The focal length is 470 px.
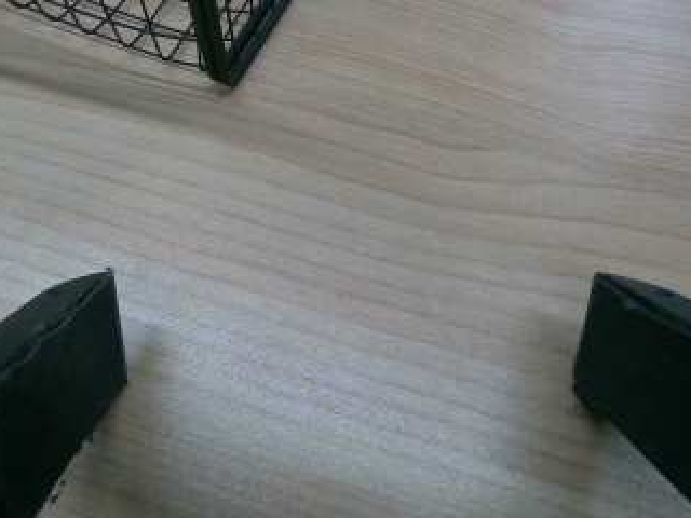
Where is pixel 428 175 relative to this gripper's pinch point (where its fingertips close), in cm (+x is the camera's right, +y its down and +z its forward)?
(2.1, -2.9, 0.8)

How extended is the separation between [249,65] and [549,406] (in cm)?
11.6

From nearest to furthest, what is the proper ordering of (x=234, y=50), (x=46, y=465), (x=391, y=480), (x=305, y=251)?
(x=46, y=465) < (x=391, y=480) < (x=305, y=251) < (x=234, y=50)

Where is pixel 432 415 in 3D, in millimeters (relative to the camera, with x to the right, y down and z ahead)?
(17, 31, 94)

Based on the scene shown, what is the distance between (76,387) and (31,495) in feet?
0.050

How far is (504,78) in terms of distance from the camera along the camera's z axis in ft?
0.451

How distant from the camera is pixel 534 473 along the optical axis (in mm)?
91

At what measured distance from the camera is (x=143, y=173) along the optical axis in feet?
0.377

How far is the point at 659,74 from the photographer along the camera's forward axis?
0.142m

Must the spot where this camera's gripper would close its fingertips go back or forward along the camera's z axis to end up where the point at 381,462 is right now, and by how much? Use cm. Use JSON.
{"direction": "back", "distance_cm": 2.3}

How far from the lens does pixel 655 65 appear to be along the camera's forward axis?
144mm

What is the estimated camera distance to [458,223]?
11.4cm

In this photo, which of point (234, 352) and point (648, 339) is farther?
point (234, 352)

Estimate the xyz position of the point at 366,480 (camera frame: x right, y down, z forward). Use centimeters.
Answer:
(0.4, 4.1, 8.8)

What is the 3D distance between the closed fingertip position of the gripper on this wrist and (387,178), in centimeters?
3.1

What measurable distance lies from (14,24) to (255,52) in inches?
3.06

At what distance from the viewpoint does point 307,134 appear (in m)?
0.124

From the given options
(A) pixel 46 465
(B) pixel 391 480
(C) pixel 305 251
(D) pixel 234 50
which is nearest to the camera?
(A) pixel 46 465

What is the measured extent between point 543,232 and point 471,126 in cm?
3.5

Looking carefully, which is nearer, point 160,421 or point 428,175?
point 160,421

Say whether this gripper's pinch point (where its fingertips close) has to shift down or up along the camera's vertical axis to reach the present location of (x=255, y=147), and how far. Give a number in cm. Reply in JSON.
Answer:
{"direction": "up", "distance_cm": 3.8}

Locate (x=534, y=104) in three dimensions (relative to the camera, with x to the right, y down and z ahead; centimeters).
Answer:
(5.2, -4.3, 13.4)

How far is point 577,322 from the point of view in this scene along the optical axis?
10.5cm

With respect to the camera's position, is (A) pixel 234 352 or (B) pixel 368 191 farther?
(B) pixel 368 191

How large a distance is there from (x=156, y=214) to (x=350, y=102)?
6.0 cm

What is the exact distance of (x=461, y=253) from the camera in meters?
0.111

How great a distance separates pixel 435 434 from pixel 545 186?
6.8 centimetres
